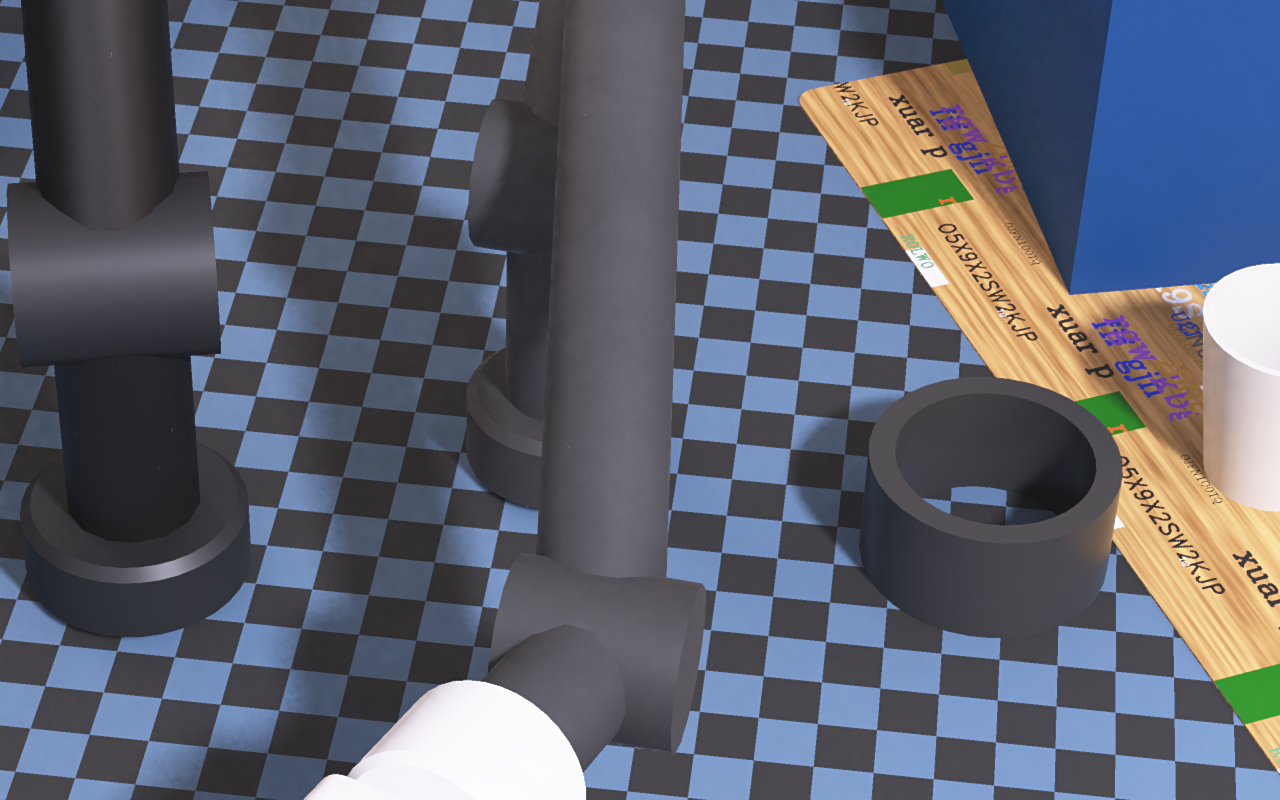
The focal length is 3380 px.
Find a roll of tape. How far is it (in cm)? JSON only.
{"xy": [981, 559], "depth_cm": 124.2}
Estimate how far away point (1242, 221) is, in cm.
141.7
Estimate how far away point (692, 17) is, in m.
1.581
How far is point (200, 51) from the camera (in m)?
1.546
